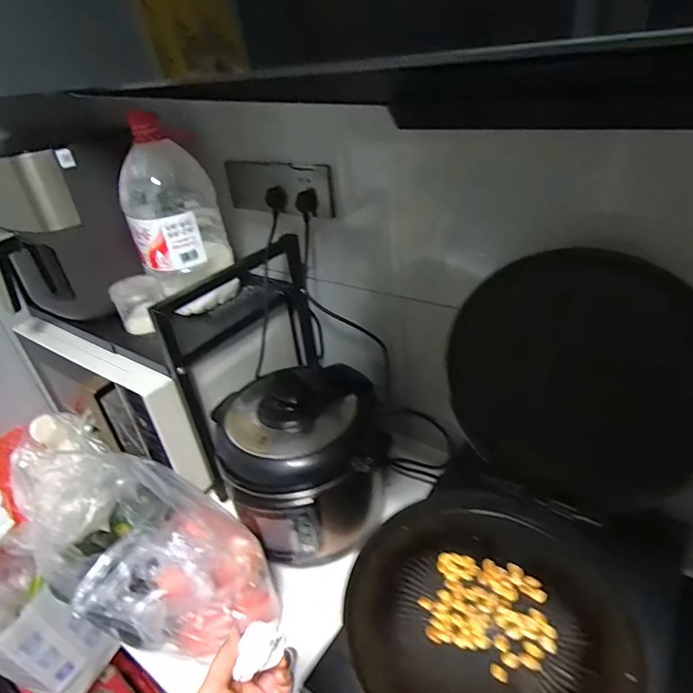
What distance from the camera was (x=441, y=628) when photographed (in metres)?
0.554

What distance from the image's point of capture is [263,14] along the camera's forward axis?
137.8 cm

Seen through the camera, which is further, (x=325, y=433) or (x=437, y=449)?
(x=437, y=449)

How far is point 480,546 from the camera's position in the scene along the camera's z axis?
2.094ft

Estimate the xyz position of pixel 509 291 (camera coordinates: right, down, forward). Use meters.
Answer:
(0.220, -0.075, 0.629)

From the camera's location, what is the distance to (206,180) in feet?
2.881

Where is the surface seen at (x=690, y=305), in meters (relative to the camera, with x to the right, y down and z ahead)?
(0.427, -0.051, 0.581)

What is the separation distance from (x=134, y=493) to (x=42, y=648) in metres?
0.363

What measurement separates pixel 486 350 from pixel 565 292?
127 millimetres

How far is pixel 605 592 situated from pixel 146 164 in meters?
0.909

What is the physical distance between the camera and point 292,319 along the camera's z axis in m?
1.025

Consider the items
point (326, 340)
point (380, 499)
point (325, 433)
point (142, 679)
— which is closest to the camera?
point (325, 433)

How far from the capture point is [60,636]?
89.1cm

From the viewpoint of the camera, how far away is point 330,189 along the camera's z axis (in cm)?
78.8

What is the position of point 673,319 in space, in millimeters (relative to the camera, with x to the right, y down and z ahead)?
(414, -34, 591)

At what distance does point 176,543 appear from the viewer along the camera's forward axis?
639mm

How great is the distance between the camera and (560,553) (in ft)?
2.016

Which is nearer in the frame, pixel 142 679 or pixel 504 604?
pixel 504 604

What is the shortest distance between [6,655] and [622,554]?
1009 mm

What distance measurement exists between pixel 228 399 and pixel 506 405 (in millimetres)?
472

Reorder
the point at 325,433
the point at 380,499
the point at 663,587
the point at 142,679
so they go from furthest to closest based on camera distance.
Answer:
the point at 142,679, the point at 380,499, the point at 325,433, the point at 663,587

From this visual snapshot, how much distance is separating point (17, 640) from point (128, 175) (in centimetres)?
83.3

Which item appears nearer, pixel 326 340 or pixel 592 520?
pixel 592 520
